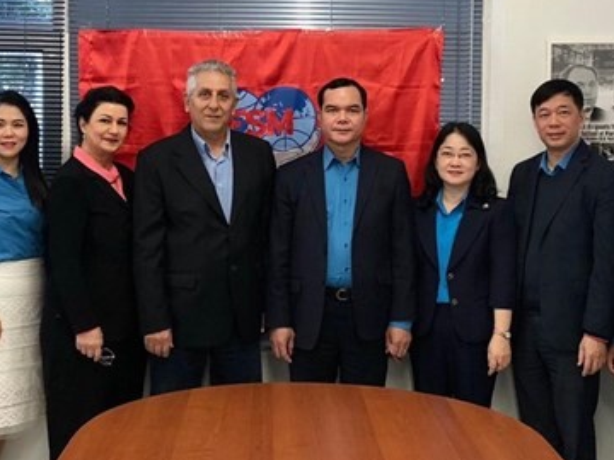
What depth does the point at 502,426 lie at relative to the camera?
211cm

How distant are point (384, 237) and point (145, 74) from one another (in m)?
1.16

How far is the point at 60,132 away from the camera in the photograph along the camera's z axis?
3360mm

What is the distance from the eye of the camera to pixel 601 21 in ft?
10.6

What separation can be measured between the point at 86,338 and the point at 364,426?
121 centimetres

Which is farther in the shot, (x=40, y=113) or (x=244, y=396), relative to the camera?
(x=40, y=113)

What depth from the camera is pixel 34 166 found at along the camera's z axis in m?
3.08

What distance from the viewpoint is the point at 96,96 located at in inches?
117

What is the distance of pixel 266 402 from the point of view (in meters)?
2.32

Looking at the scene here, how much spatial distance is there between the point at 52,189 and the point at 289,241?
2.77 ft

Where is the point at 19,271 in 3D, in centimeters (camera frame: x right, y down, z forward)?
(-102, 15, 300)

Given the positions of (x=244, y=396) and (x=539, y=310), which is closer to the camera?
(x=244, y=396)

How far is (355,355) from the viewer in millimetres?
3030

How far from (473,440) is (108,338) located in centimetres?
146

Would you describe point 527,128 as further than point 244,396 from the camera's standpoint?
Yes

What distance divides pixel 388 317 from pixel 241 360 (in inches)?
22.1

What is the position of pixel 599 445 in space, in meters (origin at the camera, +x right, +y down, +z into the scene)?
(1.16, 0.86, 3.37)

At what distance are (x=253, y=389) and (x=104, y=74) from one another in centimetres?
151

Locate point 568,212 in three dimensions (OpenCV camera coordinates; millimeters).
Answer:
(913, -63, 2931)

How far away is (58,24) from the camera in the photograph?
3.33 metres

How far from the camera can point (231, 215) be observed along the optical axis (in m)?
2.94
